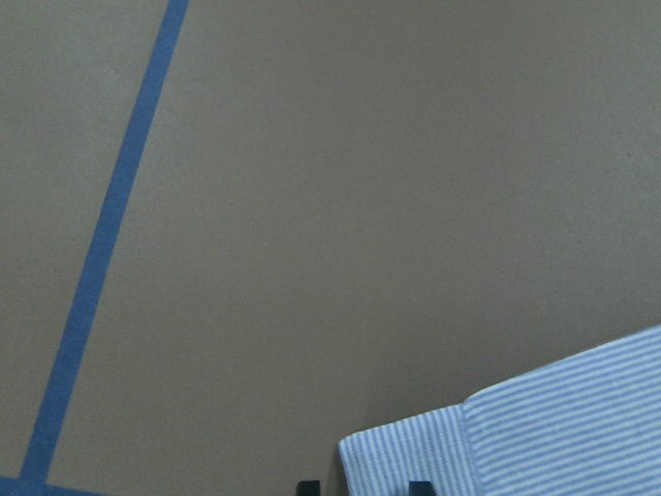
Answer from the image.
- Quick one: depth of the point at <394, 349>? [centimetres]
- 17.6cm
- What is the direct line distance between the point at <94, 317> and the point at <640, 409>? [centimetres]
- 20.0cm
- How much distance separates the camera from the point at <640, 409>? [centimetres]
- 16.2cm
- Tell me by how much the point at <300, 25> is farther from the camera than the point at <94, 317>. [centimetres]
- 4.1cm
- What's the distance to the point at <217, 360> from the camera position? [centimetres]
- 17.8cm
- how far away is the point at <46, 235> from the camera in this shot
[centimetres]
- 19.8cm
